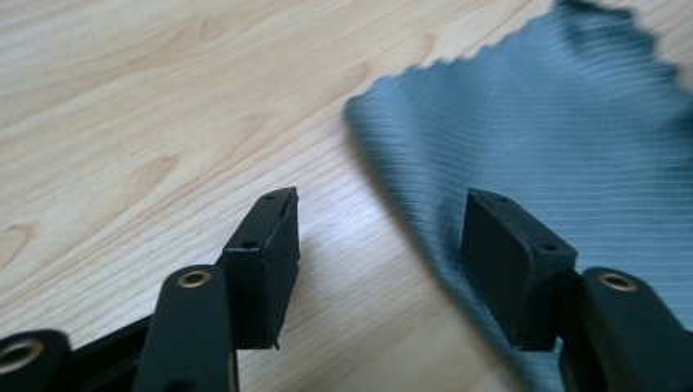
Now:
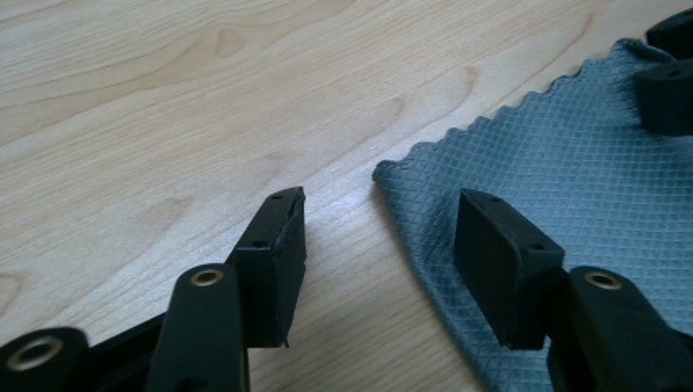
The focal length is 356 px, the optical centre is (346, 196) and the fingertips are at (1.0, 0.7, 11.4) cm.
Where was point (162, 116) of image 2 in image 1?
[154, 91]
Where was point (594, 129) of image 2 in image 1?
[545, 75]
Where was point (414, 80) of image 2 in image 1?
[377, 48]
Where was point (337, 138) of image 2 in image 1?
[309, 98]
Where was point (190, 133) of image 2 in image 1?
[178, 103]
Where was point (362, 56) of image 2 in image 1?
[330, 31]
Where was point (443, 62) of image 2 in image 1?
[404, 32]
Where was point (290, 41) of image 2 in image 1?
[266, 24]
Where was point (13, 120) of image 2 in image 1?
[22, 103]
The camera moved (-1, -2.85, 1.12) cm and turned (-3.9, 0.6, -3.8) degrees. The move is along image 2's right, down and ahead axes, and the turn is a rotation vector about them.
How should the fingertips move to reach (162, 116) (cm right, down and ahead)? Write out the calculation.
Match in image 1: (154, 91)
Lens distortion: small
With the camera's turn undone = (154, 91) rotated by (3.9, -0.6, 3.8) degrees = (153, 50)
Parallax in y = 50 - 116 = -66 px
Pixels from centre = 50 - 196 = -146 px
Depth = (focal length * move down - pixels from centre * move ahead) / parallax = (356 * (-2.85) - (-146) * 1.12) / (-66) = (-1014.6 - (-163.52)) / (-66) = -851.08 / (-66) = 12.9 cm
Right of the camera = (x - centre x) * depth / focal length = (162 - 346) * 12.9 / 356 = -6.7 cm
Down from the camera = (y - centre y) * depth / focal length = (116 - 196) * 12.9 / 356 = -2.9 cm
From the fingertips = (right, down, depth) - fingertips = (-6.7, -2.9, 12.9) - (1.0, 0.7, 11.4) = (-7.7, -3.6, 1.5) cm
Between the fingers? no
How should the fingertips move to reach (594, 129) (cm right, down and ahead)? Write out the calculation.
Match in image 1: (545, 75)
Lens distortion: small
With the camera's turn undone = (545, 75) rotated by (3.9, -0.6, 3.8) degrees = (553, 62)
Parallax in y = 62 - 129 = -67 px
Pixels from centre = 62 - 196 = -134 px
Depth = (focal length * move down - pixels from centre * move ahead) / parallax = (356 * (-2.85) - (-134) * 1.12) / (-67) = (-1014.6 - (-150.08)) / (-67) = -864.52 / (-67) = 12.9 cm
Right of the camera = (x - centre x) * depth / focal length = (594 - 346) * 12.9 / 356 = 9.0 cm
Down from the camera = (y - centre y) * depth / focal length = (129 - 196) * 12.9 / 356 = -2.4 cm
From the fingertips = (right, down, depth) - fingertips = (9.0, -2.4, 12.9) - (1.0, 0.7, 11.4) = (8.0, -3.1, 1.5) cm
Between the fingers? no
